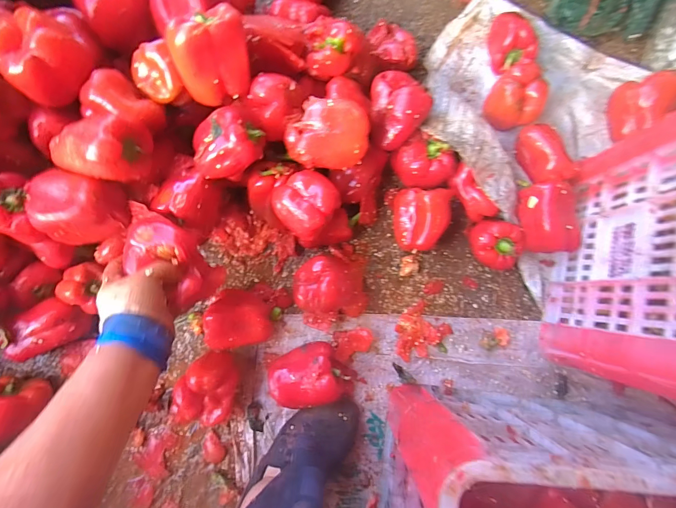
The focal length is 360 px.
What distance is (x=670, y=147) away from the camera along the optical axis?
1.403ft

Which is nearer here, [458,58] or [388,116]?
[388,116]

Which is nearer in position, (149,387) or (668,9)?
(149,387)

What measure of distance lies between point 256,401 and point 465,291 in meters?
0.381

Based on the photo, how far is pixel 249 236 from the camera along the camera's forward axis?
59.2 cm

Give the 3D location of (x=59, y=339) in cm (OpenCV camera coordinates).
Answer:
(-39.9, 12.2, 52.0)

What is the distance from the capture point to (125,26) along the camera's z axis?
1.653 feet

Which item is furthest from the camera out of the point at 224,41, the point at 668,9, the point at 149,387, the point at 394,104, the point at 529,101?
the point at 668,9

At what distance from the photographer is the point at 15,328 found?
19.86 inches

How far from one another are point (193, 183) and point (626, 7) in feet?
2.567

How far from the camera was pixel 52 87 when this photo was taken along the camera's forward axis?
0.426 meters

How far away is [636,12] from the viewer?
0.622m

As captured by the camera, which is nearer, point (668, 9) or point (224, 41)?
point (224, 41)

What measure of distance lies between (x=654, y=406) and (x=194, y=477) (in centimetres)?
73.4

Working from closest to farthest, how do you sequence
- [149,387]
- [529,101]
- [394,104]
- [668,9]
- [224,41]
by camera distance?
[149,387] → [224,41] → [394,104] → [529,101] → [668,9]

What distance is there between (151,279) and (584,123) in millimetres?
718

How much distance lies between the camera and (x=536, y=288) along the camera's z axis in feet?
1.951

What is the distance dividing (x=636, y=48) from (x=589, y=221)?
0.361 meters

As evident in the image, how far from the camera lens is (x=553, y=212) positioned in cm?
53.8

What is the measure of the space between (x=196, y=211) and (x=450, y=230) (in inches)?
15.81

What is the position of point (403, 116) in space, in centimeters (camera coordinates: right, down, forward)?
(9.3, -19.5, 51.6)

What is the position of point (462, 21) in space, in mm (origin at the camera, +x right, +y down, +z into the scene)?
(214, -399, 624)

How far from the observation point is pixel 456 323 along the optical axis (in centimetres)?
59.8
